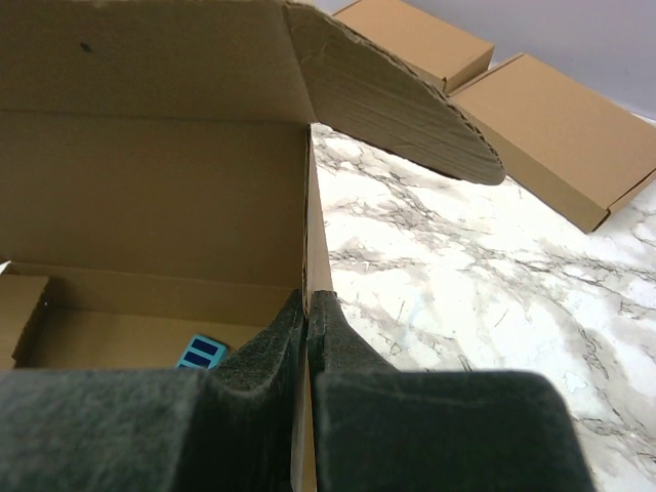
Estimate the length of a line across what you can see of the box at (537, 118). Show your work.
True span ≈ 20.1 cm
Opposite edges: (480, 75), (637, 193)
Span in pixels = √((637 − 480)² + (193 − 75)²) = 196 px
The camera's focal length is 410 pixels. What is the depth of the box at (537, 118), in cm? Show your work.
Depth = focal length × true span ÷ span in pixels = 410 × 20.1 ÷ 196 = 42.0 cm
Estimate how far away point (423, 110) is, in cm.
10.5
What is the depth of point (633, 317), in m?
0.333
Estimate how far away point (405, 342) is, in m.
0.328
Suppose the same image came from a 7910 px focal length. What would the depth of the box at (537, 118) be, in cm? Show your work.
Depth = focal length × true span ÷ span in pixels = 7910 × 20.1 ÷ 196 = 811.2 cm
